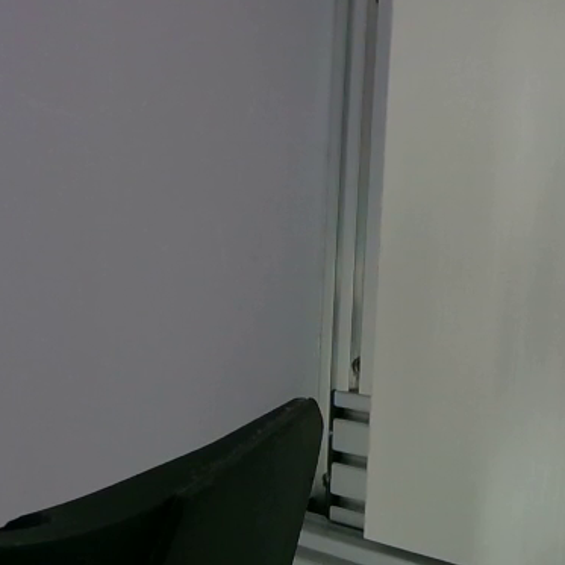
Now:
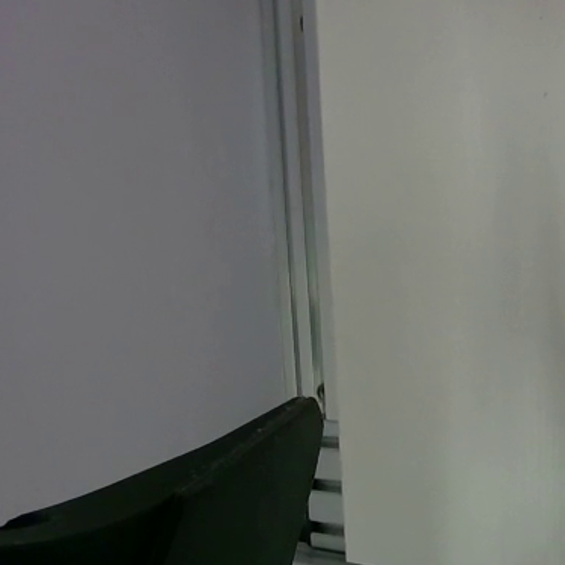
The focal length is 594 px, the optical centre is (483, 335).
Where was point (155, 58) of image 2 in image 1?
[230, 15]
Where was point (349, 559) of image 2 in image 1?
[366, 536]
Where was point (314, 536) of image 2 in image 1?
[333, 510]
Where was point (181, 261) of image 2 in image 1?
[233, 219]
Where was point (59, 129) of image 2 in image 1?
[133, 74]
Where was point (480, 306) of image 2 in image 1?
[528, 292]
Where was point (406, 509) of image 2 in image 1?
[430, 491]
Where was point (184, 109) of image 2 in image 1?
[252, 69]
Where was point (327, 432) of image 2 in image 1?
[359, 407]
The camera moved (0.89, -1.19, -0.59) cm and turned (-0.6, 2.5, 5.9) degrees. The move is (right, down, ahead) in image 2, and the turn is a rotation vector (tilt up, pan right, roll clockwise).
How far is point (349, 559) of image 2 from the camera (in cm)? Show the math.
Same point in image 1: (366, 536)
Lens distortion: small
Without the rotation = (366, 536) rotated by (0.6, -2.5, -5.9) degrees = (361, 543)
Shift in y = 543 - 559 = -16 px
Pixels from centre = 543 - 335 = 208 px
Depth = (focal length · move down - pixels from centre · move ahead) / shift = (594 · (-1.19) - 208 · (-0.59)) / (-16) = (-706.86 - (-122.72)) / (-16) = -584.14 / (-16) = 36.5 cm
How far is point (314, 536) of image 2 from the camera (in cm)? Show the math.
Same point in image 1: (333, 510)
Lens distortion: small
Without the rotation = (333, 510) rotated by (0.6, -2.5, -5.9) degrees = (324, 521)
Shift in y = 521 - 536 = -15 px
Pixels from centre = 521 - 335 = 186 px
Depth = (focal length · move down - pixels from centre · move ahead) / shift = (594 · (-1.19) - 186 · (-0.59)) / (-15) = (-706.86 - (-109.74)) / (-15) = -597.12 / (-15) = 39.8 cm
